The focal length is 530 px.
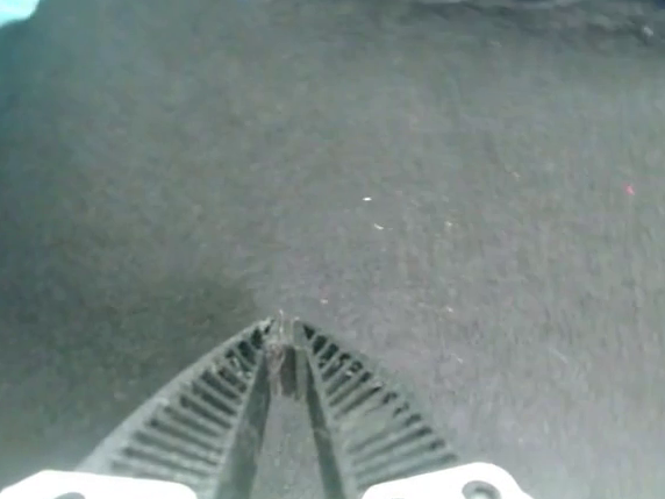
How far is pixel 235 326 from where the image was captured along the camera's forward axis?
0.149 meters

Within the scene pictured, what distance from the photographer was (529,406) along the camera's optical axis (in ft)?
0.534

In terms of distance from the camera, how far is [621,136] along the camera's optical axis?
183 millimetres

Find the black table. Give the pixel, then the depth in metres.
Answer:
(470,182), 0.170 metres

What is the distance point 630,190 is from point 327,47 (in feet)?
0.365

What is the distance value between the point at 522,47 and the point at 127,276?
0.483 ft

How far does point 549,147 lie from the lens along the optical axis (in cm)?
17.8

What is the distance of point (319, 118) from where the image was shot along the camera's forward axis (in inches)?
6.43

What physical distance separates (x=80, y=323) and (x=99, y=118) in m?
0.059

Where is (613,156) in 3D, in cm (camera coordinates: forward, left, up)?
(18.2, -9.4, 3.1)

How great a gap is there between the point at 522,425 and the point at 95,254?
0.133 meters

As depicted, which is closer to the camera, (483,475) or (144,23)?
(483,475)

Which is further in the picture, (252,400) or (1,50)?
(1,50)

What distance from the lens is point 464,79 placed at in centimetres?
17.5

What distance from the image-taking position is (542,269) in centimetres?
17.0

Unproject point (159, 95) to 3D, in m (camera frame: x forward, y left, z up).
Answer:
(0.154, 0.051, 0.045)

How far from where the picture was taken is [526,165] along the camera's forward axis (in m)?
0.175

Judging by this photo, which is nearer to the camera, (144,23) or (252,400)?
(252,400)
